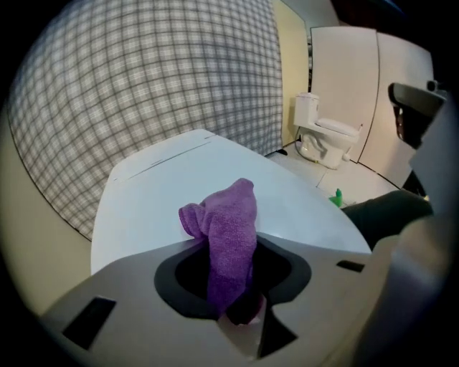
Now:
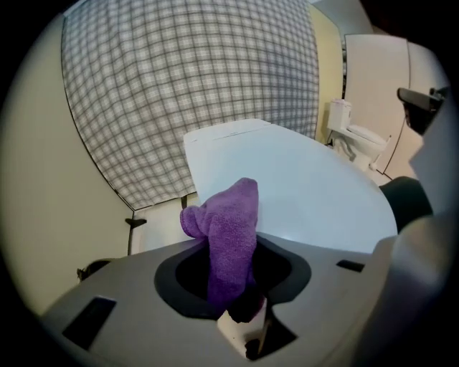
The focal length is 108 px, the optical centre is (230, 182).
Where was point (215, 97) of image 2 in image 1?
[151, 110]
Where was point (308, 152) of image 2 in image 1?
hidden
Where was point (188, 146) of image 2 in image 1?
[107, 190]
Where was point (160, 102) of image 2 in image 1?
[91, 129]
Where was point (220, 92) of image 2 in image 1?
[156, 102]
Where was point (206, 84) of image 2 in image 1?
[139, 96]
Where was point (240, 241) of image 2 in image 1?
on the gripper
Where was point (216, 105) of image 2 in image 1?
[154, 119]
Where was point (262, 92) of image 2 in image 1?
[210, 94]
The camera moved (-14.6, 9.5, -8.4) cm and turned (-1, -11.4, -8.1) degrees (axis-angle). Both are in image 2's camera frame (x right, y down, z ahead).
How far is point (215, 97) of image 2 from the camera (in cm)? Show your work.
In image 1: (151, 110)
Lens distortion: too large to triangulate
Estimated depth ≈ 50.2 cm
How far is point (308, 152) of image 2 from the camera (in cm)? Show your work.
In image 1: hidden, so can't triangulate
Estimated depth ≈ 24.6 cm
